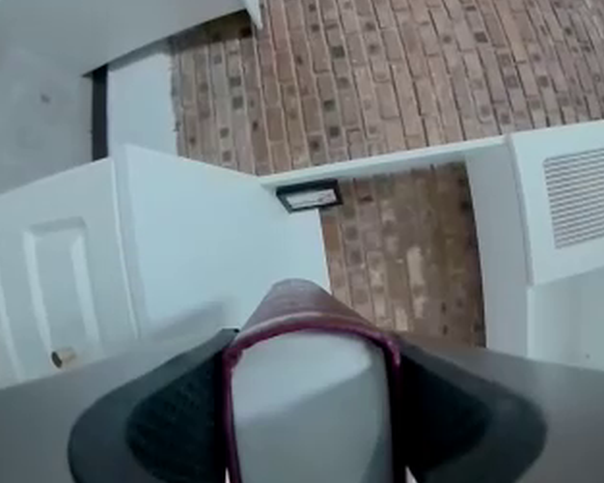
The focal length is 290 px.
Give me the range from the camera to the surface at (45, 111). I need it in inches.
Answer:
27.9
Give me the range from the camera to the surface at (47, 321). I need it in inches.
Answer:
10.3
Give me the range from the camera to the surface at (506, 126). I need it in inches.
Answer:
27.1
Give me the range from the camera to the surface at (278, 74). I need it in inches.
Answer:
31.4
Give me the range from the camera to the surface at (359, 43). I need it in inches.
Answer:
29.3
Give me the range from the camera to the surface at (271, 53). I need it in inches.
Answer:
31.4
